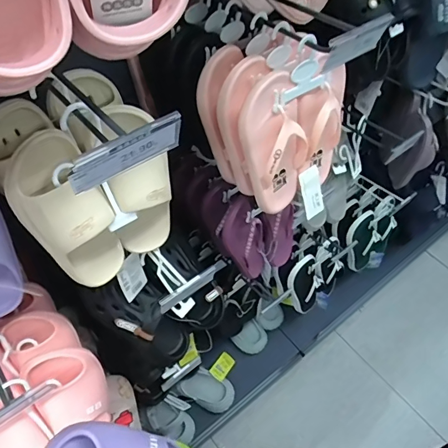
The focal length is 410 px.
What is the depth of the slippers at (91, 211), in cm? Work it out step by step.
Endpoints: (19, 222), (152, 120)
Real span ≈ 22.2 cm
Span in pixels = √((152 - 19)² + (222 - 120)²) = 168 px
Distance = focal length · real span / span in pixels = 410 · 22.2 / 168 = 54.2 cm
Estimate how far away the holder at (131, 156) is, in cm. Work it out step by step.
Endpoints: (68, 180), (180, 125)
Real span ≈ 10.9 cm
Span in pixels = √((180 - 68)² + (180 - 125)²) = 125 px
Distance = focal length · real span / span in pixels = 410 · 10.9 / 125 = 35.8 cm
